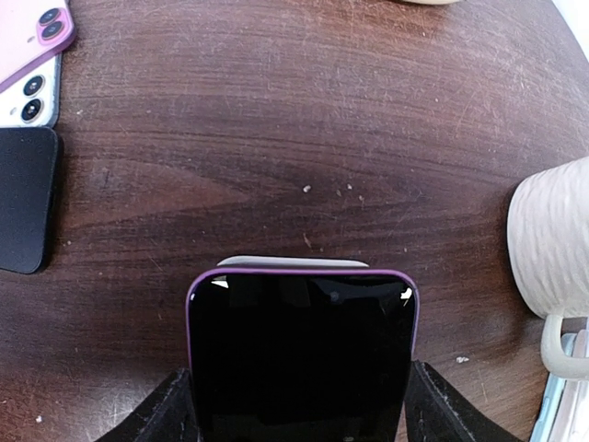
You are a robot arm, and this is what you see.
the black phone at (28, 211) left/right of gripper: left
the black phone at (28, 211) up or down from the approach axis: up
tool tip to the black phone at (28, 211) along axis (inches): 1.4
